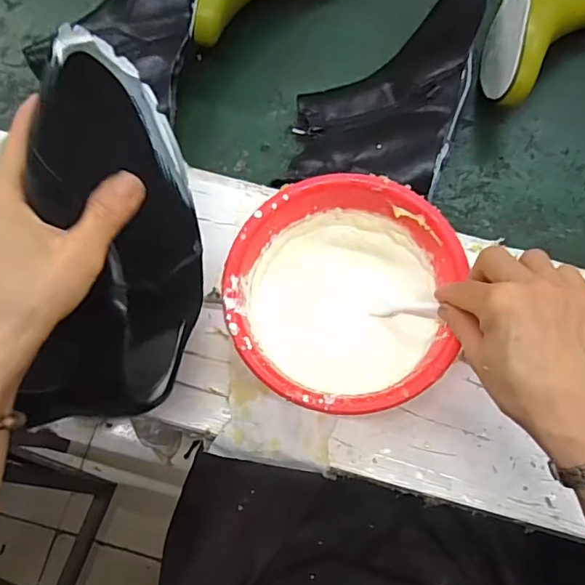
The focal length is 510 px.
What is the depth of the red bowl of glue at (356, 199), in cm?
43.8
